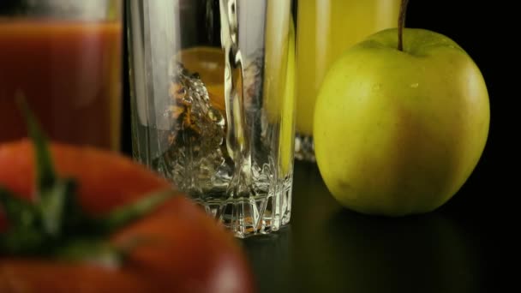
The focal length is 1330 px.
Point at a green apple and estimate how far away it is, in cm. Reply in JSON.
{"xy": [401, 122], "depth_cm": 55.4}
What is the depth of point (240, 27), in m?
0.526
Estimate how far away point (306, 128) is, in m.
0.708
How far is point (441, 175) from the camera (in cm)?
56.4
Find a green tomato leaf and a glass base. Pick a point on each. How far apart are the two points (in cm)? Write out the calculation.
Green tomato leaf: at (39, 150), depth ~ 34.7 cm
Glass base: at (252, 212), depth ~ 54.2 cm
Offset across the image ~ 6.0 cm
Depth offset = 54.2 - 34.7 = 19.5 cm
Total distance = sqrt(offset across the image**2 + depth offset**2) = sqrt(6.0**2 + 19.5**2) = 20.4 cm
